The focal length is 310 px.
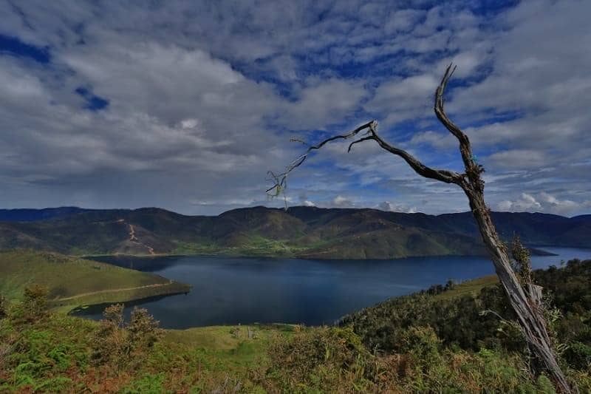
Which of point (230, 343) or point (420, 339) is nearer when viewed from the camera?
point (420, 339)

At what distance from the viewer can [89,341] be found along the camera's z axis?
48.9 ft

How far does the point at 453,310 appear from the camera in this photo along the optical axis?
5547 cm

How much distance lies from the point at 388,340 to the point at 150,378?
4827cm

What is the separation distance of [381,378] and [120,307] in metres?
16.8

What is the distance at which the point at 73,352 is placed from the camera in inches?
497

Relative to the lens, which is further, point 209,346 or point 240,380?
point 209,346

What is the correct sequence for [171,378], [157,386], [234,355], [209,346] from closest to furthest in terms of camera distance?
1. [157,386]
2. [171,378]
3. [234,355]
4. [209,346]

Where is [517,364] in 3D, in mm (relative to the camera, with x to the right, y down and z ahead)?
(4754, 3591, 6598)

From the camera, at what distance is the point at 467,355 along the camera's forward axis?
9.14 m

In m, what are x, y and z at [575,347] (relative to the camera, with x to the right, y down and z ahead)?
(7.74, 4.17, 8.53)

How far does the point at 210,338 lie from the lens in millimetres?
75125

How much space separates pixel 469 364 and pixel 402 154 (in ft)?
18.3

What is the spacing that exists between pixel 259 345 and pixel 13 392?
60.0m

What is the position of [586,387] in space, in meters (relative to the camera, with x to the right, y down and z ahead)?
(5.35, 3.50, 5.65)

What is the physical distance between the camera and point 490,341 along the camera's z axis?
28.2 m

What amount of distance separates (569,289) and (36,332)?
2099 inches

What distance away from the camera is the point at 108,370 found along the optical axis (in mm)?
11750

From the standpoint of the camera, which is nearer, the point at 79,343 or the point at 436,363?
the point at 436,363

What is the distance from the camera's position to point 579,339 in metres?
17.0

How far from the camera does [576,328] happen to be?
20.3m

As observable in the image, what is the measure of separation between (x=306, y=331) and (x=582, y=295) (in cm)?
3563

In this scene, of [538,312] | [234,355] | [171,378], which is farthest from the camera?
[234,355]
